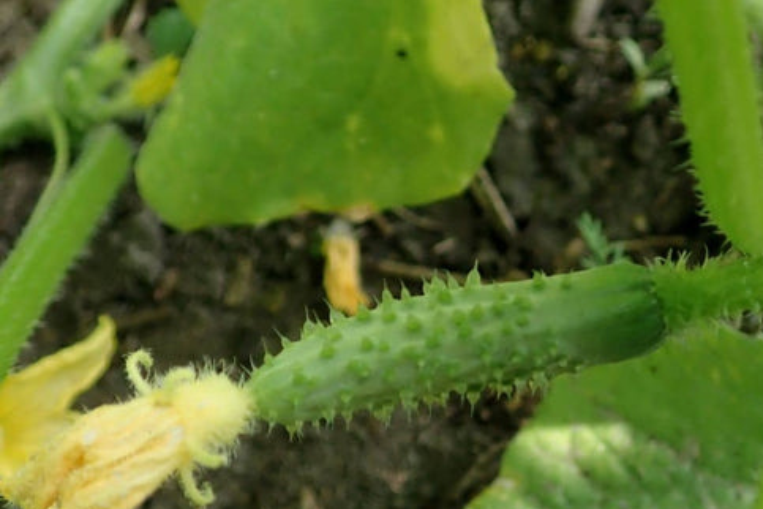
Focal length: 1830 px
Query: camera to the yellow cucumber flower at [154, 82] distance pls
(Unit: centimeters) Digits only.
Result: 28.5
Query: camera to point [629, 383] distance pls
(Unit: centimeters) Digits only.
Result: 27.8
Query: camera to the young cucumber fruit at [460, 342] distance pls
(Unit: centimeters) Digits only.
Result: 20.6
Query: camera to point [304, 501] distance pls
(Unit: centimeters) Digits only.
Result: 30.8
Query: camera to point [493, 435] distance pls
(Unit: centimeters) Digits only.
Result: 31.1
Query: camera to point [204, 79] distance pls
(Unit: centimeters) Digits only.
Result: 24.4
